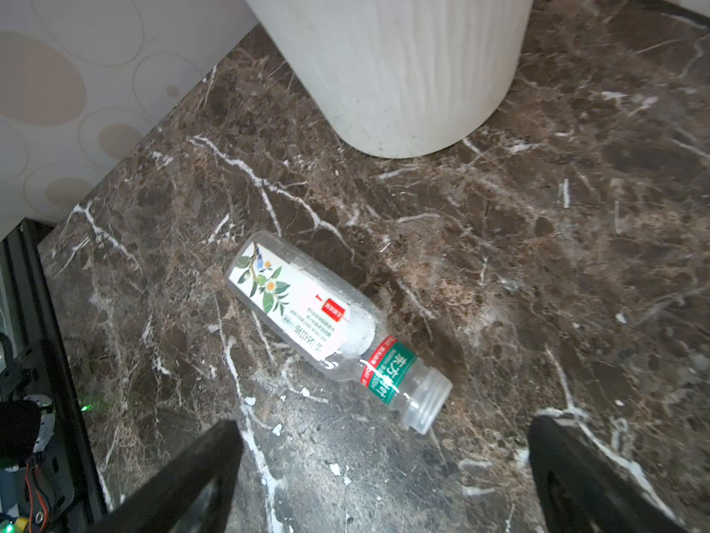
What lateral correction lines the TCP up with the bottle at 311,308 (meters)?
left 0.053 meters

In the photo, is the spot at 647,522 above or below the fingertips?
below

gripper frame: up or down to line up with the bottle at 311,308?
down

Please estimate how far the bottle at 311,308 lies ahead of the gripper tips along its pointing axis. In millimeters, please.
about 128 millimeters

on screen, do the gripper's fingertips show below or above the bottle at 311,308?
below

